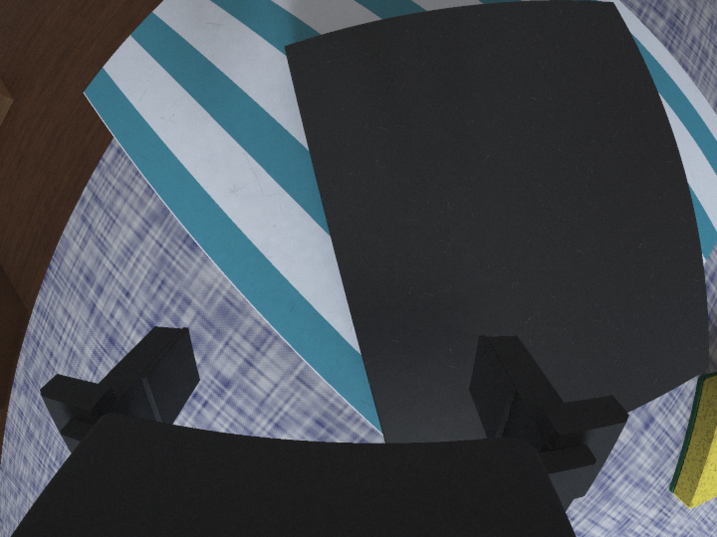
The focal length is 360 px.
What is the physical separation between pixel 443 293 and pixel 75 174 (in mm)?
1417

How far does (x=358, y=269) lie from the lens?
6.18 inches

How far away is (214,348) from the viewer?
0.196m

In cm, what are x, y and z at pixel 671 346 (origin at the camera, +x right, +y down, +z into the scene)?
(17.1, 4.3, 14.3)

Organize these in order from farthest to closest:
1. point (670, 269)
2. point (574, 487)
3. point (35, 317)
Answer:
point (35, 317) → point (670, 269) → point (574, 487)

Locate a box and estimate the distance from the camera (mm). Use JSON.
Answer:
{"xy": [503, 206], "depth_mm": 150}

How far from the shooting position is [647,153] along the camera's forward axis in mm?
141

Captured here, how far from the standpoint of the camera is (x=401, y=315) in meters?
0.156

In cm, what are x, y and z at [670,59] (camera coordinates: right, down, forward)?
(22.4, -15.0, 16.0)

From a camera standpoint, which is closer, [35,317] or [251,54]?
[251,54]

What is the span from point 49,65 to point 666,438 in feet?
6.893

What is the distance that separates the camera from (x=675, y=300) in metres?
0.142

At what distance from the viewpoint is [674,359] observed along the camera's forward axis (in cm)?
14.3

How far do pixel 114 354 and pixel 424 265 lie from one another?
0.688ft

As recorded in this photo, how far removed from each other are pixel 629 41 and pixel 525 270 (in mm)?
157

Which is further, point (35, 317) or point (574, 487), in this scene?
point (35, 317)

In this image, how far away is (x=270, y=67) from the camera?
185 millimetres

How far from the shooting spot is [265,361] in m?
0.193
